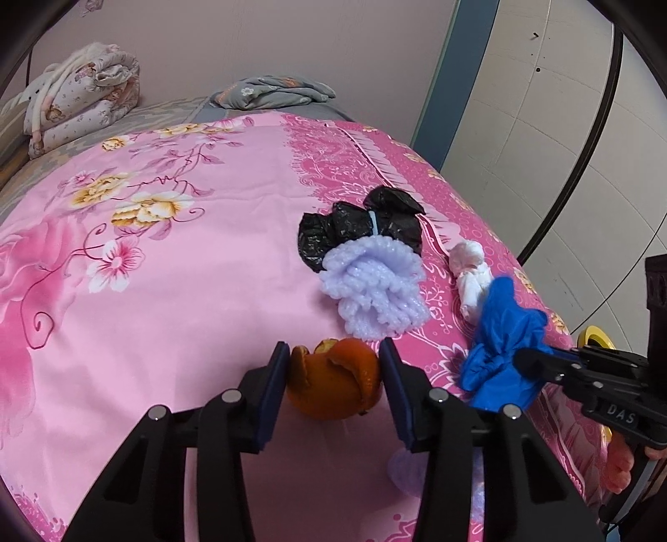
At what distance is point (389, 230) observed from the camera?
0.692 feet

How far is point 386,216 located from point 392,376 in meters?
0.163

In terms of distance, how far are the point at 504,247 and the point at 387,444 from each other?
33.4cm

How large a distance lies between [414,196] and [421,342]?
9.54 inches

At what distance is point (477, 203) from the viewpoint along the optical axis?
42.89 inches

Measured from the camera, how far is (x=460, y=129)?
1104 millimetres

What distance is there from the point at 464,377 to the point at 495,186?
46.39 inches

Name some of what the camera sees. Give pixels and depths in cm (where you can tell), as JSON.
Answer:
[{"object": "orange peel", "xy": [333, 383], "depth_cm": 10.7}, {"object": "lilac foam net", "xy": [370, 287]}]

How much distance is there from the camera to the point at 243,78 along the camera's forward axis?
1.038m

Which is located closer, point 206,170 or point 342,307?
point 342,307

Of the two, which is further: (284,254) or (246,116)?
(246,116)

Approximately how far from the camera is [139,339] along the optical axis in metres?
0.133

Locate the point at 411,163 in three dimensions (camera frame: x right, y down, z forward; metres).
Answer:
(0.154, -0.238, 0.449)

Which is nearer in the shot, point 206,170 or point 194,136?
point 206,170

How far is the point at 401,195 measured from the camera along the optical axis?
22.4 cm

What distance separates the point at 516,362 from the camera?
13.5 centimetres

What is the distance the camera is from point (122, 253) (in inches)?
6.71

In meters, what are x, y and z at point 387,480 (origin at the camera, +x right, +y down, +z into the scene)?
(0.029, 0.105, 0.104)
